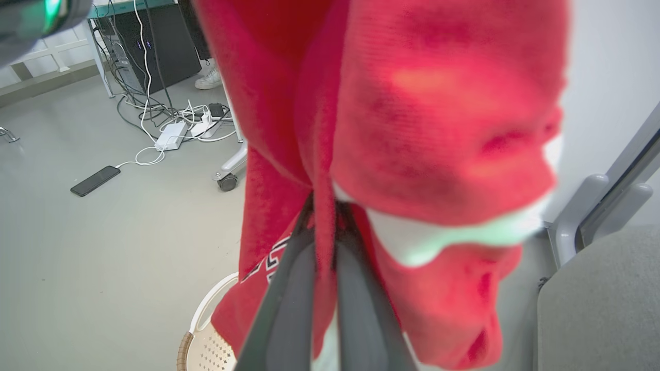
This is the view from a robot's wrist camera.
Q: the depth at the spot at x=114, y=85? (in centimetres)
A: 165.2 centimetres.
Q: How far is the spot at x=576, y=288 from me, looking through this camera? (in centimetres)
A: 33.7 centimetres.
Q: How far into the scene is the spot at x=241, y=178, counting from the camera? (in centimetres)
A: 92.8 centimetres.
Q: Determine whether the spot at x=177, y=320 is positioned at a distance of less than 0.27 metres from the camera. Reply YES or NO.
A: NO.
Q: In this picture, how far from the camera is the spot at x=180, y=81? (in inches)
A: 70.5 inches.
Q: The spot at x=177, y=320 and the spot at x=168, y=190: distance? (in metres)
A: 0.498 metres.
